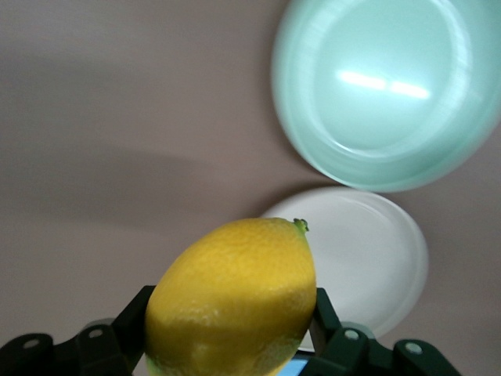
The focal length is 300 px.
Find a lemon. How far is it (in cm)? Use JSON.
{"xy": [230, 307], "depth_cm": 11.8}
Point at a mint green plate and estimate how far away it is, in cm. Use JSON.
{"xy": [387, 85], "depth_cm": 27.4}
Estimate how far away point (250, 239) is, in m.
0.138
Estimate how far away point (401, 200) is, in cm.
31.7
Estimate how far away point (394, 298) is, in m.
0.352
